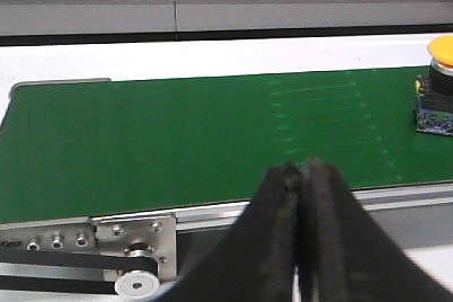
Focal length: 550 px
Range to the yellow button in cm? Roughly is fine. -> About 44 cm
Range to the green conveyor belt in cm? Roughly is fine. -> About 41 cm
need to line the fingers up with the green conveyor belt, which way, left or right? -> Left
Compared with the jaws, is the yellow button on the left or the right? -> Right
